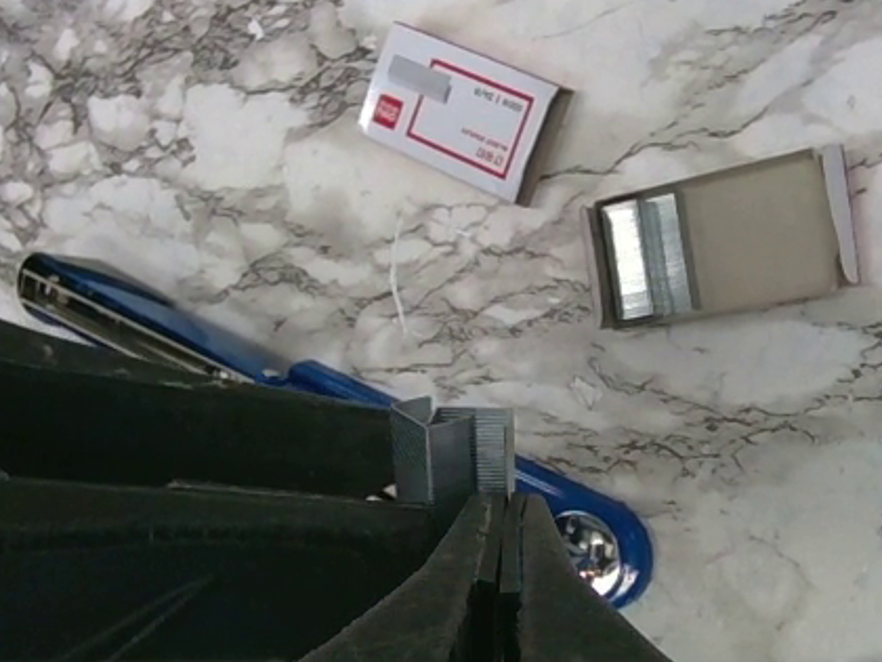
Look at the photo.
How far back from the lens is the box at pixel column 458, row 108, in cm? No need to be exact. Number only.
30

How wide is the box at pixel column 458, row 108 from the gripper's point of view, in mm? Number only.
39

